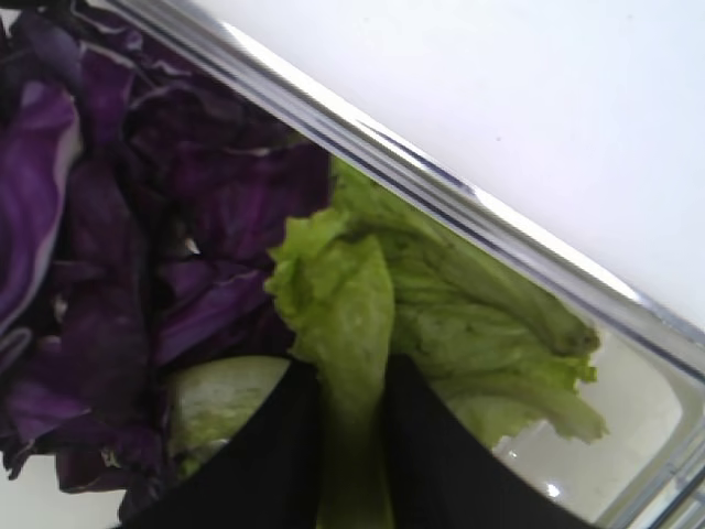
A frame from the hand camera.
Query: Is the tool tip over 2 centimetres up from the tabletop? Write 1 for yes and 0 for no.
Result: 1.
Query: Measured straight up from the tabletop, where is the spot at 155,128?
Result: 2.3 centimetres.
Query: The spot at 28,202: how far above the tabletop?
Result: 3.1 centimetres.
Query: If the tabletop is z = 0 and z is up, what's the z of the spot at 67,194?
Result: 2.9 centimetres.
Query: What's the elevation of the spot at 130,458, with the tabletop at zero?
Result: 3.3 centimetres.
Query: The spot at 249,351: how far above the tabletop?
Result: 1.9 centimetres.
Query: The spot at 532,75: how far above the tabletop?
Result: 0.0 centimetres.
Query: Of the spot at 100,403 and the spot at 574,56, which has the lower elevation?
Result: The spot at 574,56.
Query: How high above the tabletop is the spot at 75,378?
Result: 3.6 centimetres.
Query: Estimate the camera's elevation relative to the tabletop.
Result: 14.5 centimetres.
